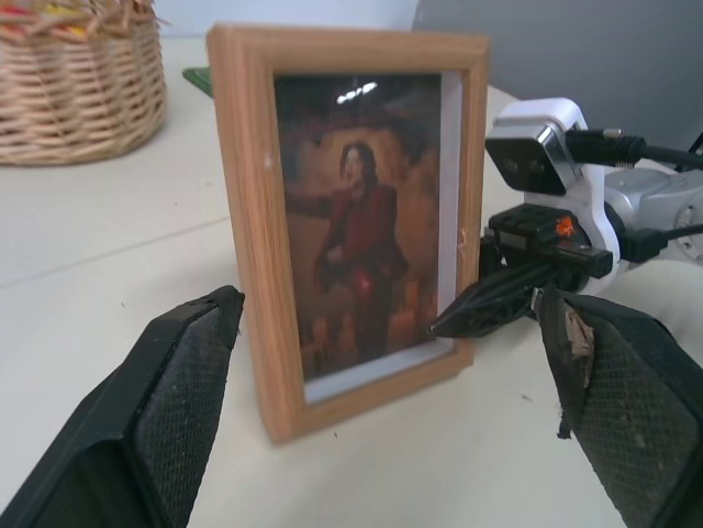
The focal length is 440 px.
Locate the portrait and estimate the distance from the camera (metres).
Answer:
(352, 220), 0.191 metres

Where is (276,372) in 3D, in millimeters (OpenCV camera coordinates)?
(-32, 45, 182)

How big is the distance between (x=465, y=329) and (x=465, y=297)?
1.6 cm

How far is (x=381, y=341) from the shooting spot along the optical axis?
220 mm

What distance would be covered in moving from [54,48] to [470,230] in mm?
329

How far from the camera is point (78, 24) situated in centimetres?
32.4

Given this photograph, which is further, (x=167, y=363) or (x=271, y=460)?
(x=271, y=460)

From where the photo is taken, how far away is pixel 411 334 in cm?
22.8

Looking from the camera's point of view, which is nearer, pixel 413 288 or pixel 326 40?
pixel 326 40

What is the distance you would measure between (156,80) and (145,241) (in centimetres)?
19.1

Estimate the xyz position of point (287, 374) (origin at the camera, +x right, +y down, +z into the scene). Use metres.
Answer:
(-0.027, 0.046, 0.184)

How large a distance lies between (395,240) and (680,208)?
6.44 inches

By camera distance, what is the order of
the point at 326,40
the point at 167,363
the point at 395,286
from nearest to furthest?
the point at 167,363
the point at 326,40
the point at 395,286

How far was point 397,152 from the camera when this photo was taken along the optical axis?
0.631 feet

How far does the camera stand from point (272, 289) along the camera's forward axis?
0.17 meters

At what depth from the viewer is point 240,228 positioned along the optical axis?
167mm

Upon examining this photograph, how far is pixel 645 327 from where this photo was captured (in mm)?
73

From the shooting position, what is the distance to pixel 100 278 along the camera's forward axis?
254 mm
